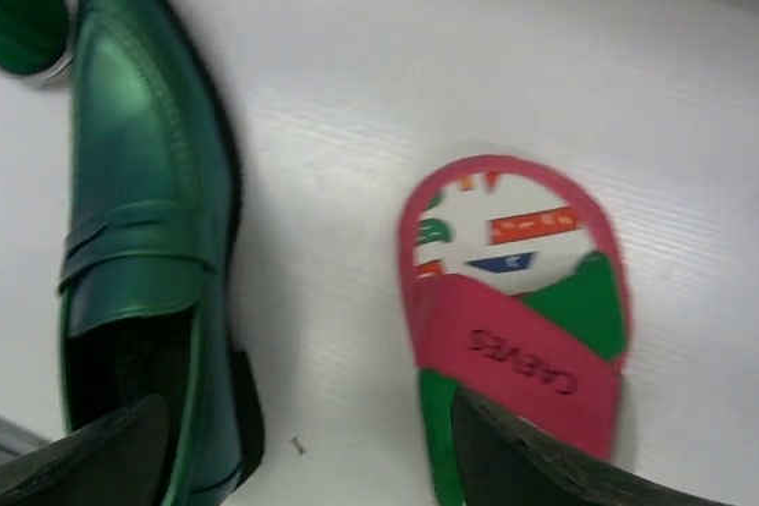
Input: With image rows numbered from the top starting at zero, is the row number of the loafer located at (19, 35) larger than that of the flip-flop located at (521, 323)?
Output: no
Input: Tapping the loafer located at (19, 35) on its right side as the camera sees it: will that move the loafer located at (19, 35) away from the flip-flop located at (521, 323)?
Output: yes
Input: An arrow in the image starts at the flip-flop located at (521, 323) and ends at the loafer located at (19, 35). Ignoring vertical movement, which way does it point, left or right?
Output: left
